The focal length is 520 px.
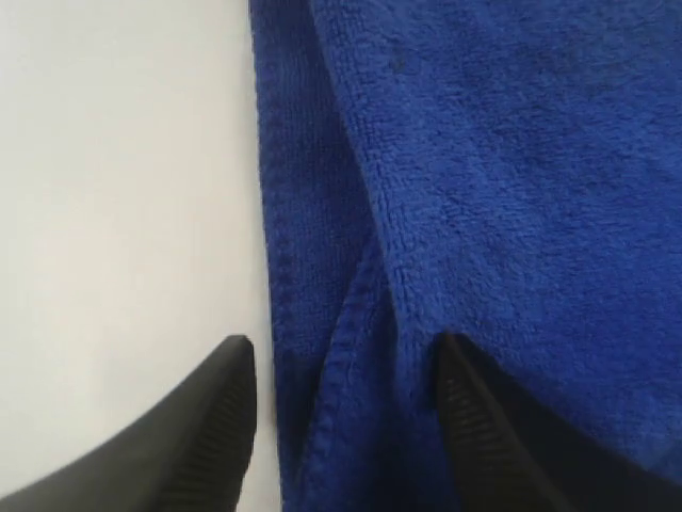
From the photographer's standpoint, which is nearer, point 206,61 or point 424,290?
point 424,290

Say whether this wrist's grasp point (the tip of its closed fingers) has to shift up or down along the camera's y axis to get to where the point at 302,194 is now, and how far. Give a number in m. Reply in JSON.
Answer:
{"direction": "up", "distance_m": 0.041}

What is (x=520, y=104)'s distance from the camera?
0.130 meters

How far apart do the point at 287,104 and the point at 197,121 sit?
2.6 centimetres

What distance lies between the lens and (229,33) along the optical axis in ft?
0.457

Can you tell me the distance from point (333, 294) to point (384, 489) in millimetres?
46

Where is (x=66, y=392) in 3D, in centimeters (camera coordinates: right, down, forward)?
(-7.0, 4.1, 13.6)

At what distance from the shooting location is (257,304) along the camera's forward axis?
14.0 cm

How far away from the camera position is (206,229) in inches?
5.46

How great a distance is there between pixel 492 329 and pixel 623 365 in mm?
34

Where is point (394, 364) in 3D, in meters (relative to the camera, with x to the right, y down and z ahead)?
(0.013, 0.030, 0.119)

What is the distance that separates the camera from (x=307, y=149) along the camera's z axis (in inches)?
5.07

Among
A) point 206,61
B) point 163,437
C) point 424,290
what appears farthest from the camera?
point 206,61

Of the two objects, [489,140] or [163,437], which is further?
[489,140]

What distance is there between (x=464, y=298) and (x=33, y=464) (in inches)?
4.60

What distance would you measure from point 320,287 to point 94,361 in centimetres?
6.3

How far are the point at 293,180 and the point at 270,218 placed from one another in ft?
0.035

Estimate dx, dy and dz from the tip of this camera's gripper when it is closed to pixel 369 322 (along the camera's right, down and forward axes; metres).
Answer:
(0.005, -0.011, 0.002)

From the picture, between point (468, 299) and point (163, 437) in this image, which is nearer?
point (163, 437)

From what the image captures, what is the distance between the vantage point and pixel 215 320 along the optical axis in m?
0.139

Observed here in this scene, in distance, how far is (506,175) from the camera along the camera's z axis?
0.127 m

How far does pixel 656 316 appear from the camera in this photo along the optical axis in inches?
5.06

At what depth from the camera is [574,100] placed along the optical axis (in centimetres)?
13.1

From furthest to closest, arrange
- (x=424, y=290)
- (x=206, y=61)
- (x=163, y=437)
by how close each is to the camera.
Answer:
(x=206, y=61) → (x=424, y=290) → (x=163, y=437)

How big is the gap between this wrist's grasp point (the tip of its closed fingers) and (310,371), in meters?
0.010

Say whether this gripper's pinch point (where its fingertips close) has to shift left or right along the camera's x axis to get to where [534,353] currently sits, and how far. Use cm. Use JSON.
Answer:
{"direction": "right", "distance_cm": 4.4}

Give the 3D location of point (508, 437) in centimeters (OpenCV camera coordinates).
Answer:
(2.4, 3.0, 7.6)
